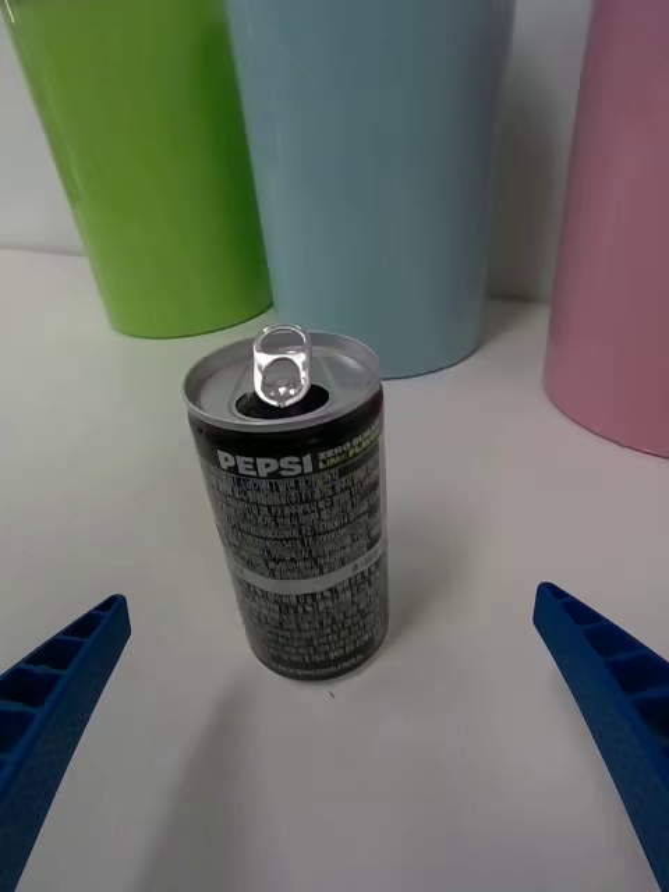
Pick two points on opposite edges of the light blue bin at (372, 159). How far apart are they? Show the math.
Actual size: about 13.7 cm
Edge pixels: (257, 188), (491, 188)
Size in pixels = 491 - 257 = 234 px
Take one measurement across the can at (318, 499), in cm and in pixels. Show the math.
Actual size: about 4.8 cm
Edge pixels: (214, 515), (384, 490)
Size in pixels = sqrt((384 - 214)^2 + (515 - 490)^2) = 172 px
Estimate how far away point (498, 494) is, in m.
0.253
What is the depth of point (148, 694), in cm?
18.3
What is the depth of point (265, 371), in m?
0.144
